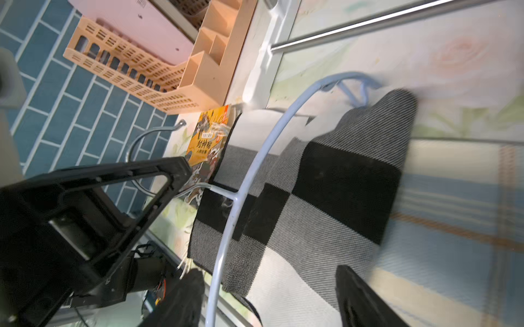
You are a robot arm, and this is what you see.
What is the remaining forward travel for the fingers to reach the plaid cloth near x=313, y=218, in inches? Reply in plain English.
The fingertips would draw level with the plaid cloth near x=313, y=218 after a forward move of 4.3 inches.
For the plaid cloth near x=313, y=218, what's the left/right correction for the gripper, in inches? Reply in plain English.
The side-to-side move that centers the gripper on the plaid cloth near x=313, y=218 is 2.2 inches to the right.
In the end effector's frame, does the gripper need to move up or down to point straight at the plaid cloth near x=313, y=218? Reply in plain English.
In the end effector's frame, pointing straight at the plaid cloth near x=313, y=218 requires the gripper to move down.
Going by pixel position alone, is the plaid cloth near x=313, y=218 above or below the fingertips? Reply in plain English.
In the 2D image, the plaid cloth near x=313, y=218 is above the fingertips.
